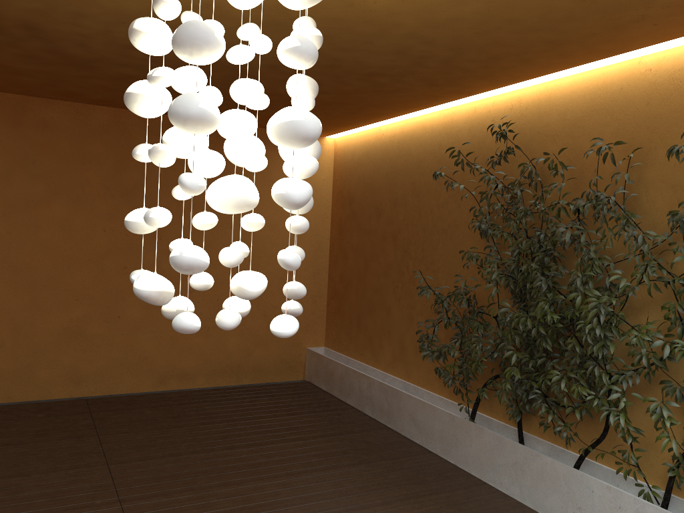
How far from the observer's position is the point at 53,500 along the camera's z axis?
3.79 meters

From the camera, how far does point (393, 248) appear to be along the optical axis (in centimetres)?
609

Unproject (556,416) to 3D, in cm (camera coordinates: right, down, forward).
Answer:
(138, 103, 382)

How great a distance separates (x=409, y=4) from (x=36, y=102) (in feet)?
14.2

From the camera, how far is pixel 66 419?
17.6 feet

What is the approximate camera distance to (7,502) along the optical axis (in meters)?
3.73

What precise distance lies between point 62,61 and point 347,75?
84.6 inches

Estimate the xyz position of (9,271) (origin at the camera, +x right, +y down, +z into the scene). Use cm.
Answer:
(-323, 15, 575)

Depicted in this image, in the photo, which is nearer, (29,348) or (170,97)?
(170,97)

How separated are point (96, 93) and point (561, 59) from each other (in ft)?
13.3

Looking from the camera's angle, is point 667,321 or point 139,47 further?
point 667,321

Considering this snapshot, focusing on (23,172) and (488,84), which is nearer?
(488,84)

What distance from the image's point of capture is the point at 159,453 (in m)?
4.66

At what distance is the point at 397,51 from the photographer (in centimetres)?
381

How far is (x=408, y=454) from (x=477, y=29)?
3.33 metres

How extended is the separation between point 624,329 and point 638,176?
958 millimetres

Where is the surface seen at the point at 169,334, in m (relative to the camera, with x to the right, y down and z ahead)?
(-1.89, 0.86, 6.51)

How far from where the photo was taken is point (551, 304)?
3948 millimetres

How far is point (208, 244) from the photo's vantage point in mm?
6660

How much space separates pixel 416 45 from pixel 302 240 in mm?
3812

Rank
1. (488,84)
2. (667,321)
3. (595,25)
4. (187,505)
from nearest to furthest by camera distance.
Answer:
(595,25) → (667,321) → (187,505) → (488,84)

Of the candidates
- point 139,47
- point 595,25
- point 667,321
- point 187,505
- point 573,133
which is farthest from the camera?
point 573,133

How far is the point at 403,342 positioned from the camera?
19.3 feet
